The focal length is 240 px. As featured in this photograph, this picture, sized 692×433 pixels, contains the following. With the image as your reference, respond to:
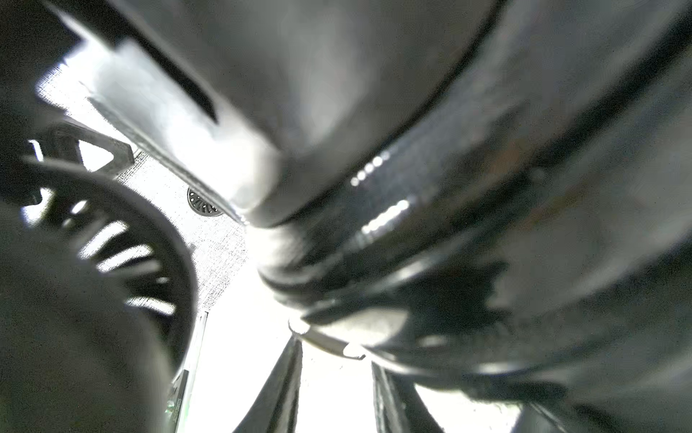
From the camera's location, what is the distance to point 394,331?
6.0 cm

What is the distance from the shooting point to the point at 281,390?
0.067 metres

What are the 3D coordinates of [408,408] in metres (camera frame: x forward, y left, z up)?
(0.065, -0.019, -0.049)

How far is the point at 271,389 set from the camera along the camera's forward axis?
0.220ft

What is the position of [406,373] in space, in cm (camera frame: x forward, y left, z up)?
(6.6, -1.9, -4.1)

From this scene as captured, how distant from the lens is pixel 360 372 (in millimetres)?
191

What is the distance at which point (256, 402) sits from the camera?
6.4cm

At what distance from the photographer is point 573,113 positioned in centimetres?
3.9

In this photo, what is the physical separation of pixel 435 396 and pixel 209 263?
0.673m

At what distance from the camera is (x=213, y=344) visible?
1.718 ft

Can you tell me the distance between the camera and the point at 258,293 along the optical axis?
1.597ft

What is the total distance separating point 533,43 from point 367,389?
0.669ft

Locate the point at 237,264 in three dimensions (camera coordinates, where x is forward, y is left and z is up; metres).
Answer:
(0.700, 0.288, -0.146)

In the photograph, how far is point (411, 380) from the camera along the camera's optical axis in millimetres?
69
